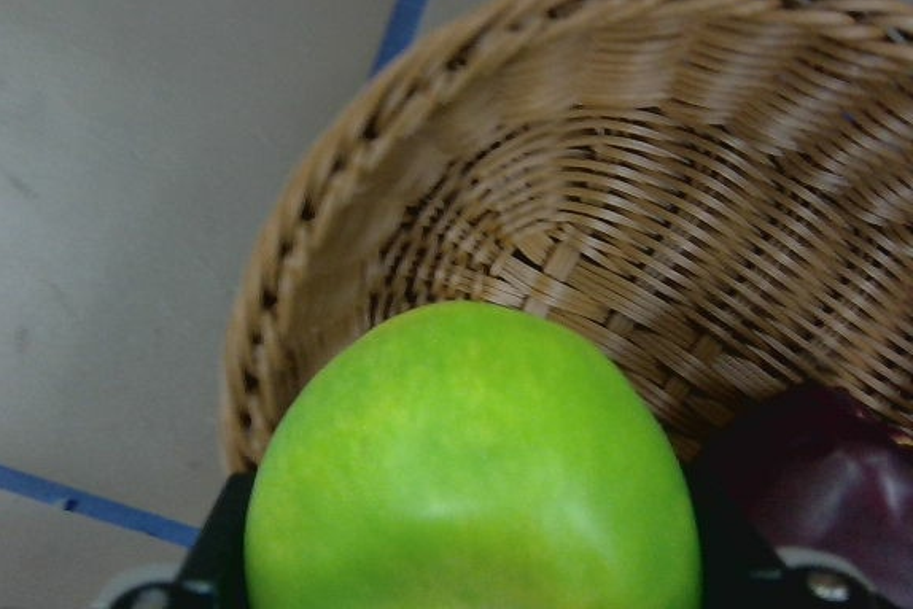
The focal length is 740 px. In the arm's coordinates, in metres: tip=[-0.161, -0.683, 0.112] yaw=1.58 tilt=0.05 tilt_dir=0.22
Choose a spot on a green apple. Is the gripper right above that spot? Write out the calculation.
Green apple: pixel (471, 468)
Where the gripper would land: (461, 493)
Offset right in the picture ≈ -0.001 m
Offset up in the picture ≈ 0.020 m
Picture right, in the arm's axes = (cos(yaw), sin(yaw)) = (cos(1.58), sin(1.58)) = (-0.009, 1.000)
Picture up, in the arm's axes = (-sin(yaw), cos(yaw)) = (-1.000, -0.009)
Move = offset right × picture right + offset up × picture up = -0.001 × (-0.009, 1.000) + 0.020 × (-1.000, -0.009) = (-0.020, -0.001) m
New position = tip + move = (-0.161, -0.683) + (-0.020, -0.001) = (-0.181, -0.684) m
Distance to move = √((-0.020)² + (-0.001)²) = 0.02002 m
Lined up (within 0.02 m)? 0.02002 ≥ 0.02, so no
